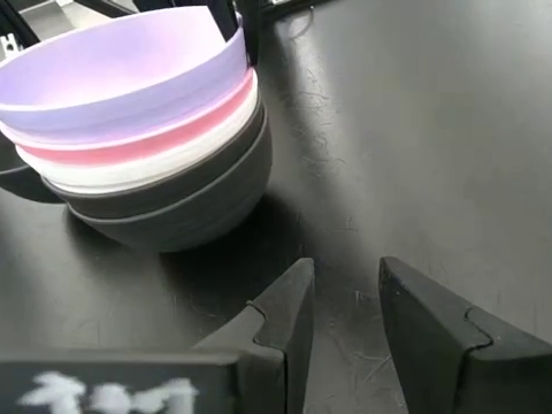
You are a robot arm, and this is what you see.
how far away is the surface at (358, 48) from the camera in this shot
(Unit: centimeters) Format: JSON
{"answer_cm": 44}
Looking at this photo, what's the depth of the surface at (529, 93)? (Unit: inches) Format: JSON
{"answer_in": 12}
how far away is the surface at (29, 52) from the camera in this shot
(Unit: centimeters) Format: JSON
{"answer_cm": 25}
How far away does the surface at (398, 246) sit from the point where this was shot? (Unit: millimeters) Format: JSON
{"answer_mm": 235}
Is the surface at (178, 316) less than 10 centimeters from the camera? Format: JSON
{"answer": false}
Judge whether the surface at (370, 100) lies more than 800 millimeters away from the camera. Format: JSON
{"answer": false}
